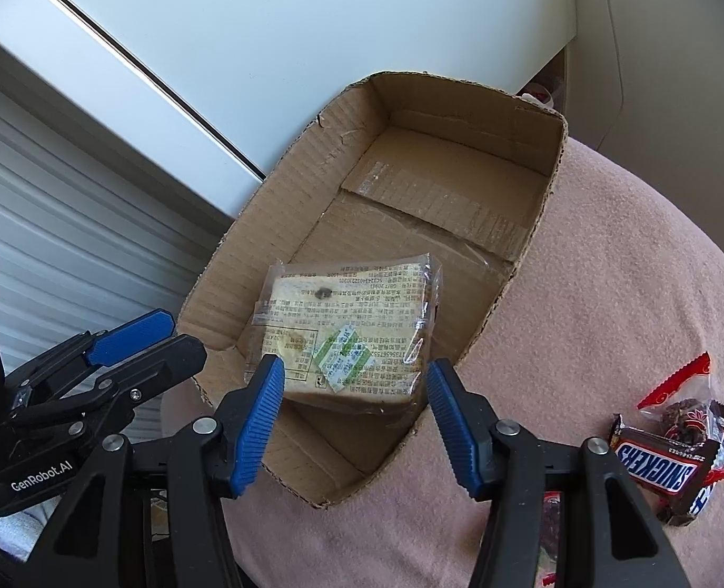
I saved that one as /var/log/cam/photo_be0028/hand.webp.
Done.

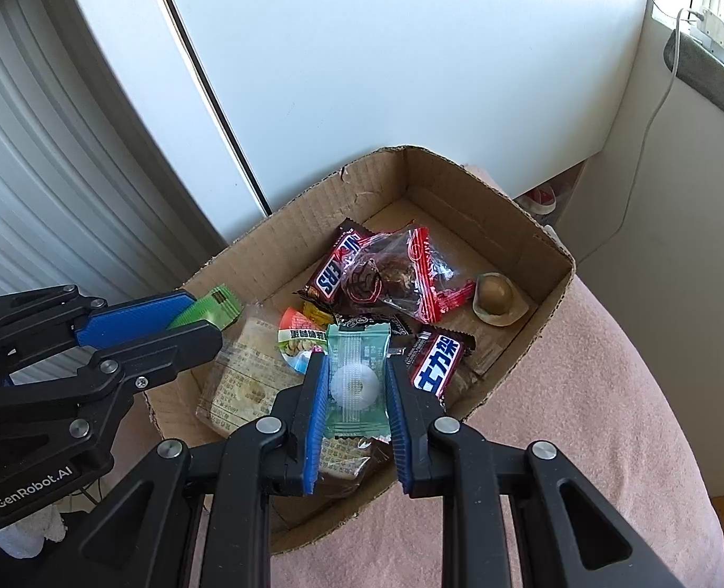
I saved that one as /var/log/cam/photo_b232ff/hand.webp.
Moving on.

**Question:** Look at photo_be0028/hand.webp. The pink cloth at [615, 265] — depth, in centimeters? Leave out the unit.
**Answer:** 16.4

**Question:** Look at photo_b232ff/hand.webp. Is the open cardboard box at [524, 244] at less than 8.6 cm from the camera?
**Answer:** No

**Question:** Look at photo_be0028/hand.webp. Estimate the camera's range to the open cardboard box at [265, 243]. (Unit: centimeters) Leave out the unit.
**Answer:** 23.8

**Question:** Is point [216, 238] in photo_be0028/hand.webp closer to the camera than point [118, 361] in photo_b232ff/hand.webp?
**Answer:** No

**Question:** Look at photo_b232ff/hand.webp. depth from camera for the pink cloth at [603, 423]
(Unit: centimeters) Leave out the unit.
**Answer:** 17.4

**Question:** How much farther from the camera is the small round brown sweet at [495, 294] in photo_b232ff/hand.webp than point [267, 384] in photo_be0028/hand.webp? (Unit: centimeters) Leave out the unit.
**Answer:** 11.7

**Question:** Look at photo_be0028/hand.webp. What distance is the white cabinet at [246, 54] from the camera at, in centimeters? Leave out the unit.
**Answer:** 16.3

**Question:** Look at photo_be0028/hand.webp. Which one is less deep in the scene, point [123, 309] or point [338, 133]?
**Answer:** point [338, 133]

